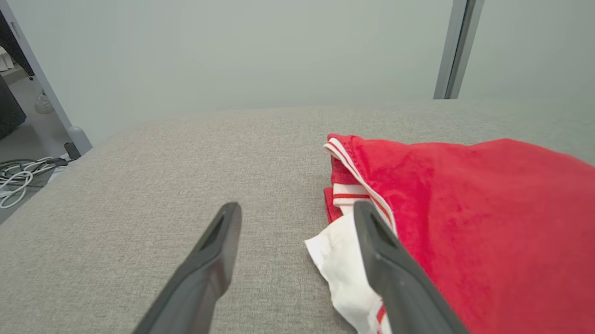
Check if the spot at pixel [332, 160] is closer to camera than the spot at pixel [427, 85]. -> Yes
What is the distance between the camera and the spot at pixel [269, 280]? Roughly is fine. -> About 0.18 meters
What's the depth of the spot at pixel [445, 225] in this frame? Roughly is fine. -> About 0.17 meters
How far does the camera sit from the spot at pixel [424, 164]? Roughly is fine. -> About 0.19 meters
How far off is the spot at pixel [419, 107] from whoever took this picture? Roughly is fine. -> About 0.39 meters
